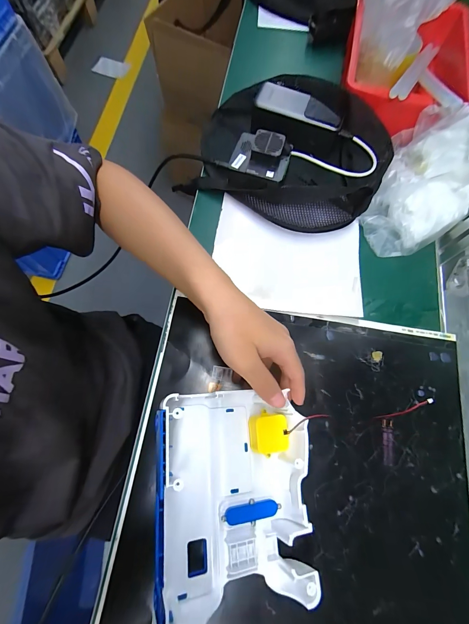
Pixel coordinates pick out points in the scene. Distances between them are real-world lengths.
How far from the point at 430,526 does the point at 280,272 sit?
0.35 m

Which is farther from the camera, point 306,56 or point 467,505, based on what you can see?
point 306,56

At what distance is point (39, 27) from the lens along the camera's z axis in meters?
1.38

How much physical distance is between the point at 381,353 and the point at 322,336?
0.242ft

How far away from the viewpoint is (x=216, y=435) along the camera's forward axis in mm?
288

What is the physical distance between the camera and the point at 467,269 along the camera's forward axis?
37.0 cm

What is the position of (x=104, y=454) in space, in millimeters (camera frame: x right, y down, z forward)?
(-177, 199, 382)

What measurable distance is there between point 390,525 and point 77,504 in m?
0.37

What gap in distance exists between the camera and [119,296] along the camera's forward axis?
1.860 ft

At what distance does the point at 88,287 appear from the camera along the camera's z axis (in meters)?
0.55

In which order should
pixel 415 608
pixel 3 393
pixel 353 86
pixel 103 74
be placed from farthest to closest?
1. pixel 103 74
2. pixel 353 86
3. pixel 415 608
4. pixel 3 393

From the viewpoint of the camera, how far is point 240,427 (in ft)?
0.97

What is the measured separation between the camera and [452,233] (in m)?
0.38

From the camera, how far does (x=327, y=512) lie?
28.4 centimetres

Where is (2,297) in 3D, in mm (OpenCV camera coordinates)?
(-188, -10, 232)

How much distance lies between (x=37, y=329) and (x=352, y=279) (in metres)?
0.40

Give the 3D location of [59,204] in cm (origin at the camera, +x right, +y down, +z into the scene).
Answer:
(-15.9, -9.7, 26.2)

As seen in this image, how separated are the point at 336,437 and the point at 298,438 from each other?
56 mm

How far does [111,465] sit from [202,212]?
37.6cm

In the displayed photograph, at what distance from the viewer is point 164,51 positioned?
0.85 metres

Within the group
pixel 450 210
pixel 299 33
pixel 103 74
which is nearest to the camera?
pixel 450 210

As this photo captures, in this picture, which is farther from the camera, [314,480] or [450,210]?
[450,210]

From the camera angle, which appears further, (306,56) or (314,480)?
(306,56)
